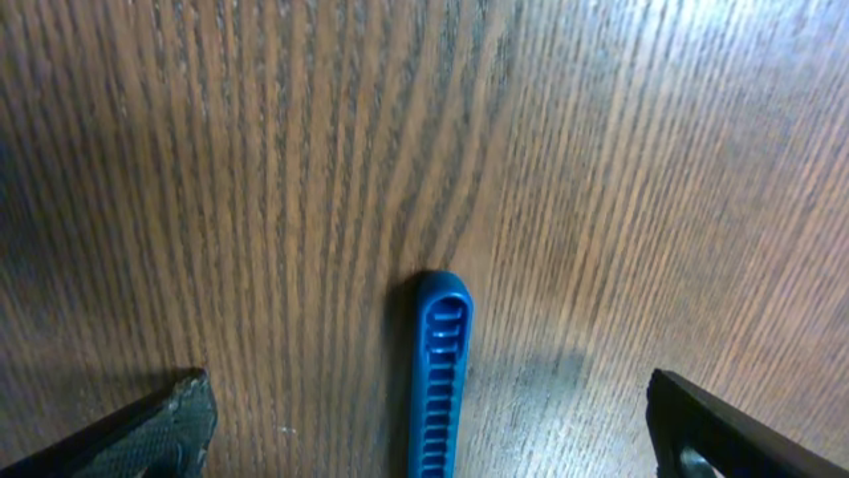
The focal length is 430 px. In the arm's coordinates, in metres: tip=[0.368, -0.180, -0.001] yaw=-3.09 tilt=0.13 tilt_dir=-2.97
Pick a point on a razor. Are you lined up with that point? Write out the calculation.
Razor: pixel (438, 372)
Spot straight below the gripper: (419, 395)
Error right in the picture ≈ 0.004 m
Error up in the picture ≈ 0.005 m
Picture right, in the arm's axes = (cos(yaw), sin(yaw)) = (cos(-3.09), sin(-3.09)) = (-0.999, -0.052)
Picture up, in the arm's axes = (-sin(yaw), cos(yaw)) = (0.052, -0.999)
Move = error right × picture right + error up × picture up = 0.004 × (-0.999, -0.052) + 0.005 × (0.052, -0.999) = (-0.004, -0.005) m
Target = tip + move = (0.368, -0.180) + (-0.004, -0.005) = (0.364, -0.185) m
Length of the move = √((-0.004)² + (-0.005)²) = 0.006 m
Lined up (within 0.02 m)? 0.006 < 0.02, so yes
